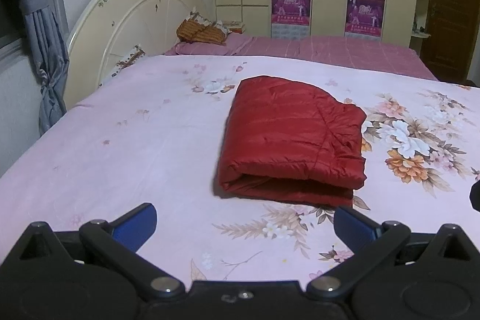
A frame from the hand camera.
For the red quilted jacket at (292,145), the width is 23 cm.
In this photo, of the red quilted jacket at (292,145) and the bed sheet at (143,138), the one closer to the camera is the red quilted jacket.
